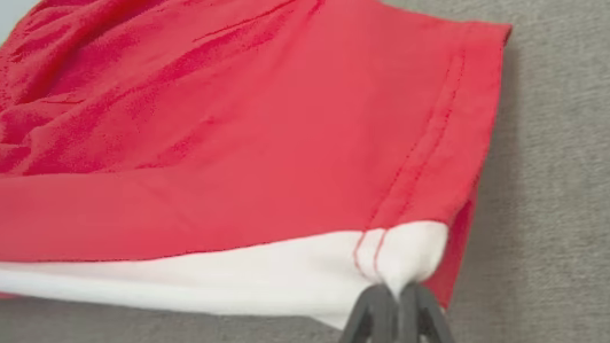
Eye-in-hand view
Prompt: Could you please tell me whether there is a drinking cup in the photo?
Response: No, there is no drinking cup in the photo.

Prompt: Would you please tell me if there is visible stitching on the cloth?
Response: Yes, there are visible lines of stitching on the cloth.

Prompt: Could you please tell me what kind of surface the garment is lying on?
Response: A grey, fabric-like surface.

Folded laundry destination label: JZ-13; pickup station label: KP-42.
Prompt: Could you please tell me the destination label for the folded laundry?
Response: The destination label for the folded laundry is JZ-13.

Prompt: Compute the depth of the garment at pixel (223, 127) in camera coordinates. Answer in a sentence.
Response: The distance from the camera to the garment at pixel (223, 127) comes out to 25.4 centimetres.

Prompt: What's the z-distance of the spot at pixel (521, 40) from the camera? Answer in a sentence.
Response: From the lens, the spot at pixel (521, 40) is about 20.0 centimetres away.

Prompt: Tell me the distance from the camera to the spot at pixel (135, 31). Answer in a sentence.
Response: The spot at pixel (135, 31) is at a depth of 34.7 centimetres.

